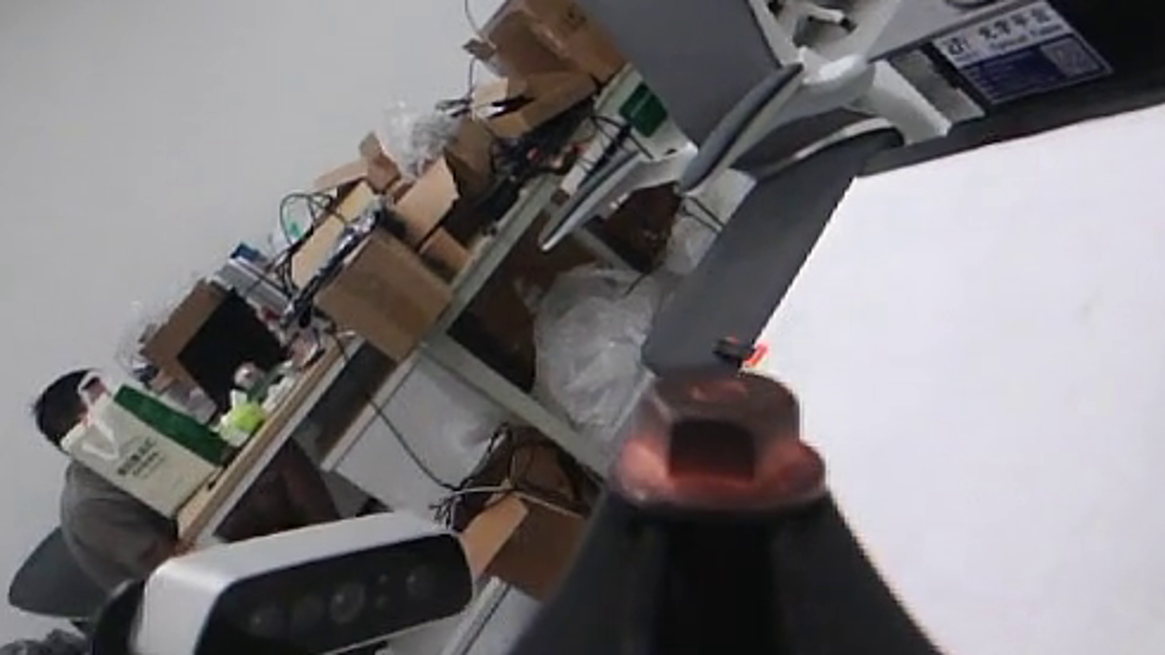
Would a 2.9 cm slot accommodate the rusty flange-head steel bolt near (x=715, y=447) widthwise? yes
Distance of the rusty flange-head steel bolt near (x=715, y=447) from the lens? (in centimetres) roughly 10.2 cm
